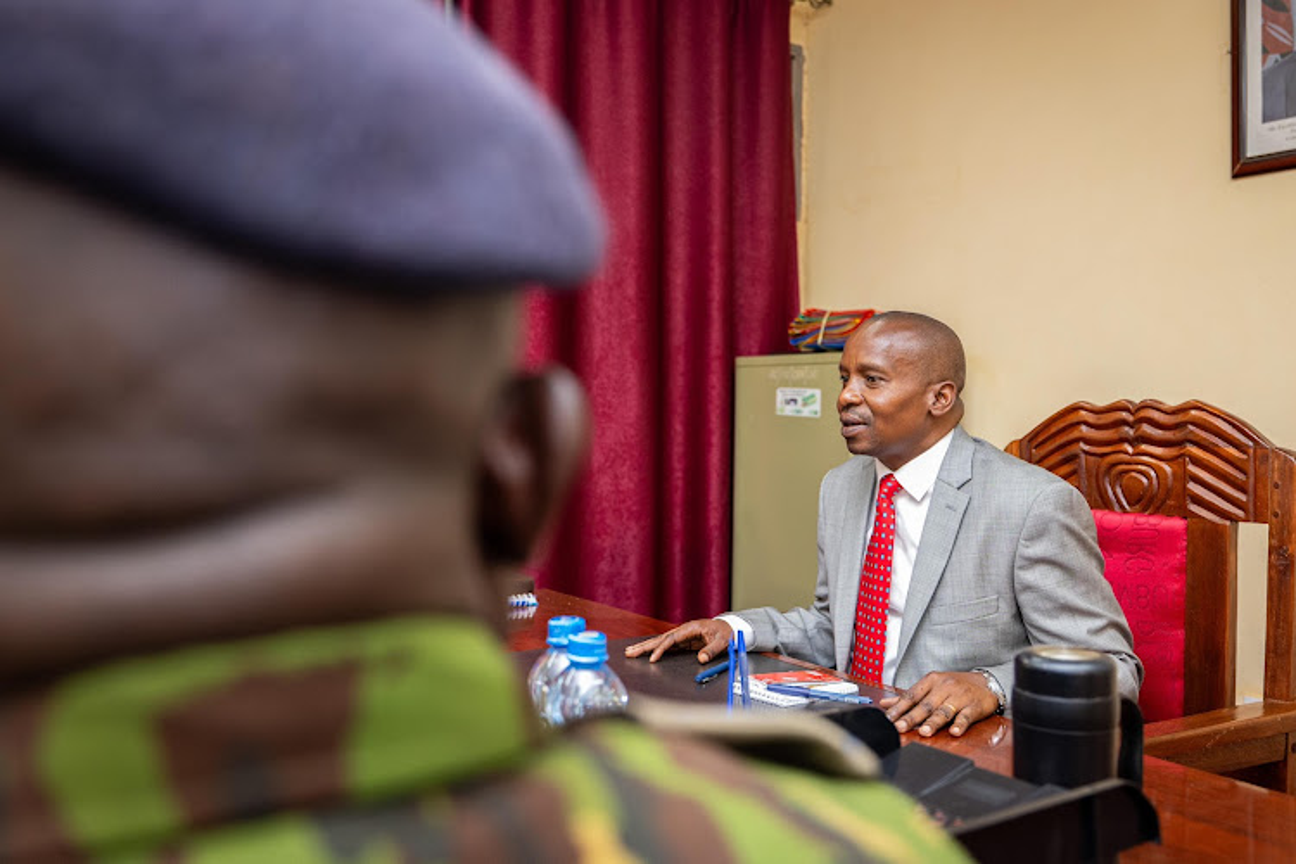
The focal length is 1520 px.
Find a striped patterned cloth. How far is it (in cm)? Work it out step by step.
Position in the image: (825, 329)
Edge pixels: (788, 337), (875, 311)
Span in the image = sqrt((875 - 788)^2 + (337 - 311)^2) = 91 px
Physical span: about 18.4 cm
Depth = focal length * physical span / span in the image = 1520 * 18.4 / 91 = 307.3 cm
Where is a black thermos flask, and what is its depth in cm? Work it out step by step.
Position in the image: (1072, 719)
Edge pixels: (1029, 648), (1108, 778)
Span in the image = sqrt((1108 - 1029)^2 + (778 - 648)^2) = 152 px
Physical span: about 12.2 cm
Depth = focal length * physical span / span in the image = 1520 * 12.2 / 152 = 122.0 cm
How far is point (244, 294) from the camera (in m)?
0.807
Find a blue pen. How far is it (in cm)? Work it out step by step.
Position in the image: (818, 693)
Edge pixels: (766, 686), (871, 702)
Span in the image = sqrt((871 - 766)^2 + (702 - 686)^2) = 106 px
Physical span: about 12.1 cm
Depth = focal length * physical span / span in the image = 1520 * 12.1 / 106 = 173.5 cm
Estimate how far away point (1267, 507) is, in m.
1.983
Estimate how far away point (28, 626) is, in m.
0.799
